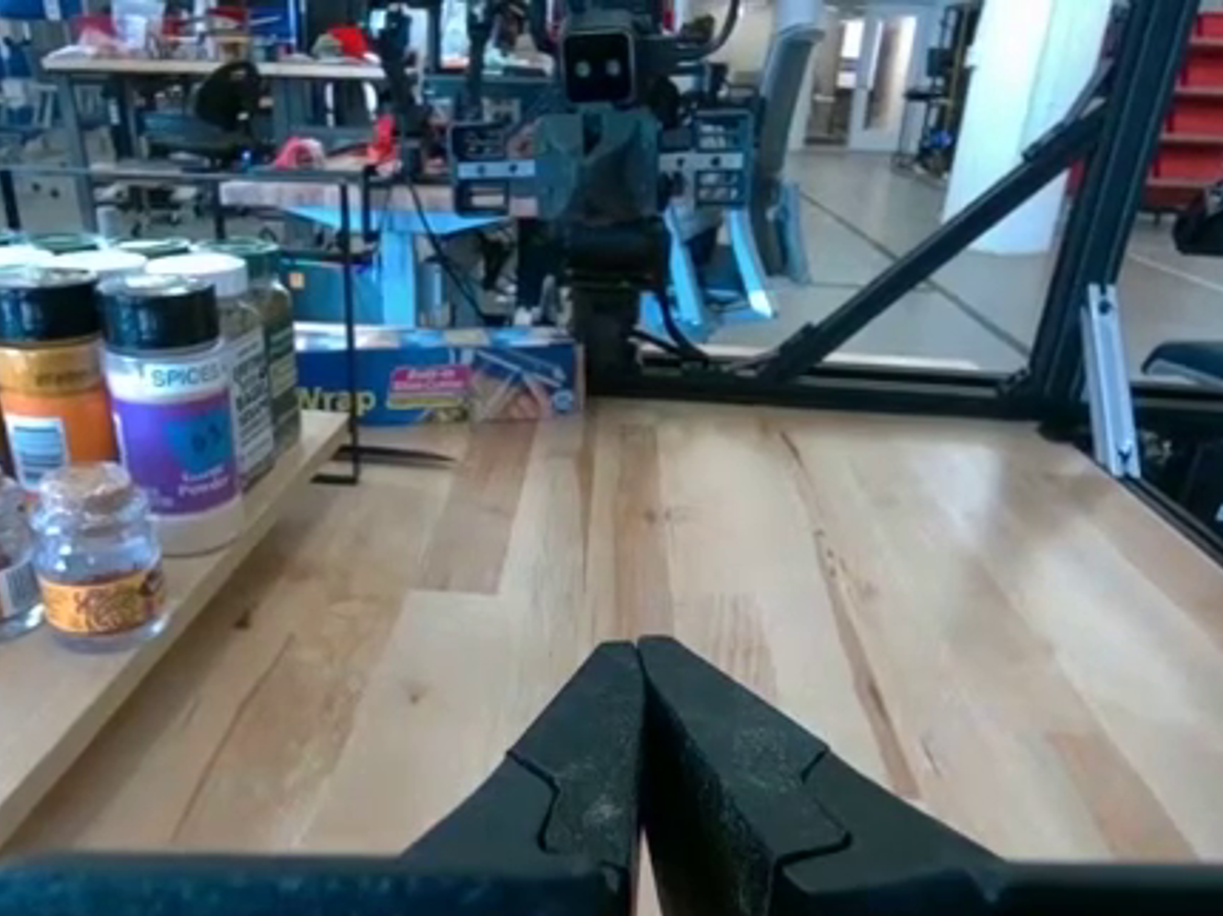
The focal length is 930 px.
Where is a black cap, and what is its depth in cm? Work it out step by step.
Position in the image: (160, 308)
Edge pixels: (106, 316), (216, 305)
Span in pixels = sqrt((216 - 106)**2 + (316 - 305)**2) = 111 px
True span ~ 4.0 cm
Depth = focal length * true span / span in pixels = 930 * 4.0 / 111 = 33.5 cm
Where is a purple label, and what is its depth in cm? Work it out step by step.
Position in the image: (180, 456)
Edge pixels: (122, 456), (233, 450)
Span in pixels = sqrt((233 - 122)**2 + (456 - 450)**2) = 111 px
True span ~ 4.3 cm
Depth = focal length * true span / span in pixels = 930 * 4.3 / 111 = 36.0 cm
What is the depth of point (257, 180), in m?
2.06
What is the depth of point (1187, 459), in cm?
73.3
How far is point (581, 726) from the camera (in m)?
0.08
